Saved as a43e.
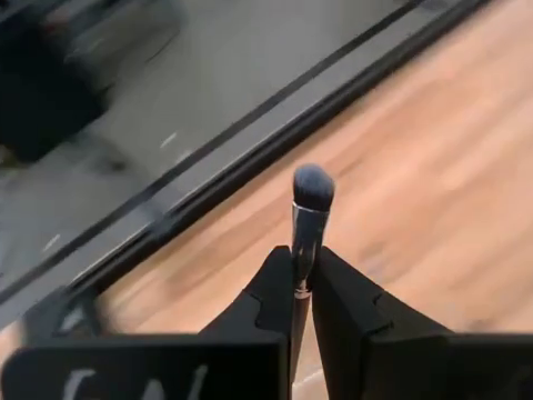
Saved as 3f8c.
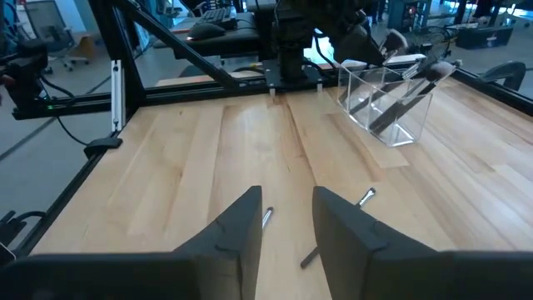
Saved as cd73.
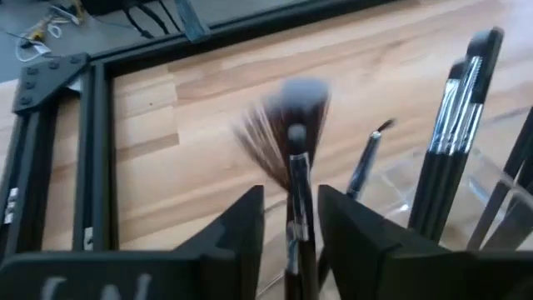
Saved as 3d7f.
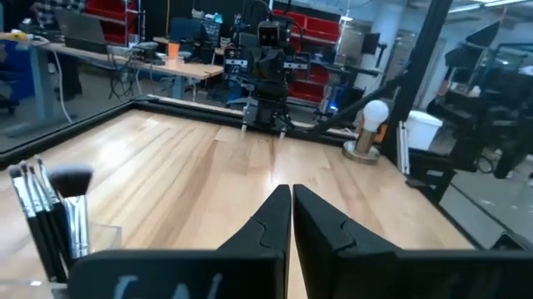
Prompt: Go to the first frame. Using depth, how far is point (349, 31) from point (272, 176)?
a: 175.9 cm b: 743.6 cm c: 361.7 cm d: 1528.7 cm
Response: a

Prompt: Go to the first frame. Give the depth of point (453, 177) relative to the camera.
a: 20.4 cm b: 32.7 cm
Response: b

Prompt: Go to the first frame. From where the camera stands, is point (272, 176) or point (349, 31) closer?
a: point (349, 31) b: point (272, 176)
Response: b

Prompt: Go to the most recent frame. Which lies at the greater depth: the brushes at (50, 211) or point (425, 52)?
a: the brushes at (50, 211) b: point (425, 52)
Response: b

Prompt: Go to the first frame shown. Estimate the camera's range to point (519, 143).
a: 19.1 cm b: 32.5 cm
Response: b

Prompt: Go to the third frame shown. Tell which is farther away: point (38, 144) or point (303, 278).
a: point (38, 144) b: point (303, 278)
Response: a

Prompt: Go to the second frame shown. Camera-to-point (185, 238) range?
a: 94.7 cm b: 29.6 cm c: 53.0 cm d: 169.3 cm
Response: b

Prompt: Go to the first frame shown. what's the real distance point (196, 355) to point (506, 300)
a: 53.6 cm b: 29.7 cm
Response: b

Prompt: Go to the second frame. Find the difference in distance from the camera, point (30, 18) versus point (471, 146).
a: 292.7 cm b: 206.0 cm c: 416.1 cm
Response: a

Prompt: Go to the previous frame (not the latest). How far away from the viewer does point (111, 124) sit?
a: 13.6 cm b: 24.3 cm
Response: b

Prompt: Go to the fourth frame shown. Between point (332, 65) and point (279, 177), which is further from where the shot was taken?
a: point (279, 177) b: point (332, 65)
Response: b

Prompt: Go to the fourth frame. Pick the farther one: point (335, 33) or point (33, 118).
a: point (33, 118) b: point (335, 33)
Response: b

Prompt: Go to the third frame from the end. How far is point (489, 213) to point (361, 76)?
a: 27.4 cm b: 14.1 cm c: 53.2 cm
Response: a

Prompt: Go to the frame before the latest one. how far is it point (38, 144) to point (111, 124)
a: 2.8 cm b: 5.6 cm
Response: b

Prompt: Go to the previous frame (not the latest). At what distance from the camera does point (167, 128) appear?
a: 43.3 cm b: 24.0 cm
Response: b

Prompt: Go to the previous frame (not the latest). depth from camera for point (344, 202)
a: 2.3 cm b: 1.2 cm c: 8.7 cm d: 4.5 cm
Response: c

